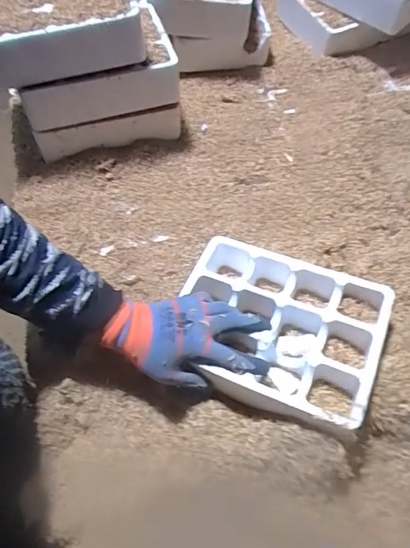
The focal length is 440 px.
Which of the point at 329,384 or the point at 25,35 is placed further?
the point at 25,35

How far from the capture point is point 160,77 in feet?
2.225

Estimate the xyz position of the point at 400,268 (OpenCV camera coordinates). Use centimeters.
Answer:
(26.4, -0.8, 60.5)

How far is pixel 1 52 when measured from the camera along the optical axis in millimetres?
595

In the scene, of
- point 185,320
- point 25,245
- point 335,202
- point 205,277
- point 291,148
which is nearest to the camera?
point 25,245

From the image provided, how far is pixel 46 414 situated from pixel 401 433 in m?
0.409

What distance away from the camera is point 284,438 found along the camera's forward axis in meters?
0.497

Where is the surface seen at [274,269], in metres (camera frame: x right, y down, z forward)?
(0.094, -0.006, 0.605)

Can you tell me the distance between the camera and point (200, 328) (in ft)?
1.680

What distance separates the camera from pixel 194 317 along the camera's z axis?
519mm

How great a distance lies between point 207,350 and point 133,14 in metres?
0.470

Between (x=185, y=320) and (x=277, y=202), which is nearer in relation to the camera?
(x=185, y=320)

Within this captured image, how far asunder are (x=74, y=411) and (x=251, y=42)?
0.764m

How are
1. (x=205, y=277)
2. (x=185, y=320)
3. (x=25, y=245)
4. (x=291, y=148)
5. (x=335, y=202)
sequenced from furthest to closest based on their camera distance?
(x=291, y=148) → (x=335, y=202) → (x=205, y=277) → (x=185, y=320) → (x=25, y=245)

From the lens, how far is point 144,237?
0.701 m

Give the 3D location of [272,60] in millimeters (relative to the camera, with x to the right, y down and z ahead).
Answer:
(139, -443, 906)

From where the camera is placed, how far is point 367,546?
48.5 centimetres

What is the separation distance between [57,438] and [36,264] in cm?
21.8

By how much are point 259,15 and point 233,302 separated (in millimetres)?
631

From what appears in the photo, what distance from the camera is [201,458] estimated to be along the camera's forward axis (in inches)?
20.06

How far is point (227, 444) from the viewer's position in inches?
20.22

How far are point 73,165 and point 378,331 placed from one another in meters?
0.552
